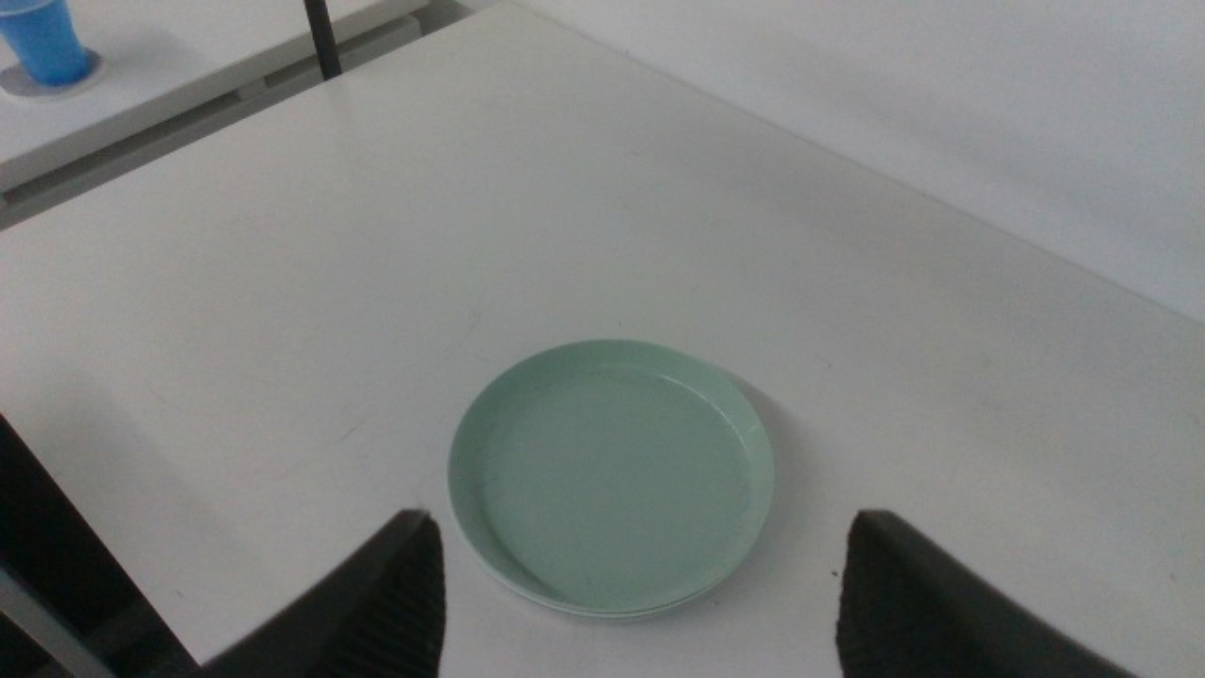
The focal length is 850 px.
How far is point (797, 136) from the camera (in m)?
0.74
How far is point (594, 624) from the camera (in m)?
0.44
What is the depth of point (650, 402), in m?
0.54
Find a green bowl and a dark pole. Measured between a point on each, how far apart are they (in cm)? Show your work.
Green bowl: pixel (612, 458), depth: about 50.6 cm
Dark pole: pixel (328, 36), depth: about 81.0 cm
Offset in the image plane: about 44.4 cm
Depth offset = 81.0 - 50.6 = 30.4 cm
Distance = sqrt(offset in the image plane^2 + depth offset^2) = sqrt(44.4^2 + 30.4^2) = 53.8 cm
